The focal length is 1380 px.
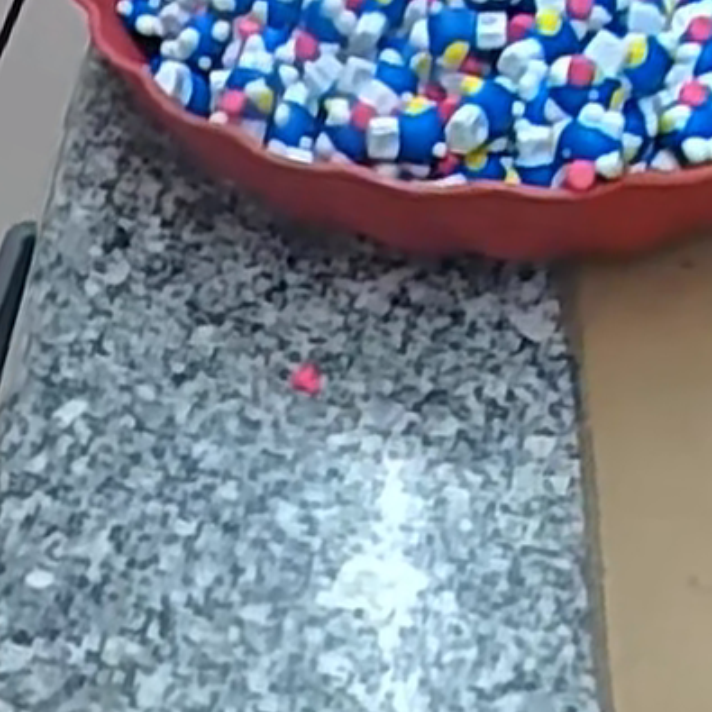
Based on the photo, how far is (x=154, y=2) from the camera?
1.250 ft

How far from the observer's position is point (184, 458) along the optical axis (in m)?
0.323

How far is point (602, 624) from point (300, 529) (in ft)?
0.227

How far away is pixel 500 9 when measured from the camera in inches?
12.81

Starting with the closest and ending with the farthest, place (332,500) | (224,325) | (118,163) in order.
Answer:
(332,500), (224,325), (118,163)

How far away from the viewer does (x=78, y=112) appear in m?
0.405

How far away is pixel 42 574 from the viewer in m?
0.304

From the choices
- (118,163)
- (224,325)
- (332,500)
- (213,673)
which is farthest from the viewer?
(118,163)

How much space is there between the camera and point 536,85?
313 millimetres

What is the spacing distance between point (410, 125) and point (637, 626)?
122mm

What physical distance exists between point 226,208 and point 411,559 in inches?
4.78

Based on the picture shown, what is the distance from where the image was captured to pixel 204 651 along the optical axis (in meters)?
0.290

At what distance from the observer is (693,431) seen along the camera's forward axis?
0.316 m

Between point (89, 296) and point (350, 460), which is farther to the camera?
point (89, 296)

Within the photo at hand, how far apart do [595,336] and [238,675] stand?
0.403 ft

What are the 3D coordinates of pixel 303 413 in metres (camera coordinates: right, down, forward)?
(-0.013, 0.014, 0.331)

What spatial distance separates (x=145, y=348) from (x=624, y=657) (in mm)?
140

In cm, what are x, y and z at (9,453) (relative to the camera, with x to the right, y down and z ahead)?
(-8.3, 2.3, 32.7)

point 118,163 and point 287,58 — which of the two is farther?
point 118,163

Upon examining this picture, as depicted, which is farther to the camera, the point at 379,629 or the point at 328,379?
the point at 328,379

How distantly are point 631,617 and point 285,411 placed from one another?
0.309ft

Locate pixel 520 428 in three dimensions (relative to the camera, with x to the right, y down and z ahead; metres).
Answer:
(0.038, 0.017, 0.325)

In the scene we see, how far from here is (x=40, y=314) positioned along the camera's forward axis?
35.4cm
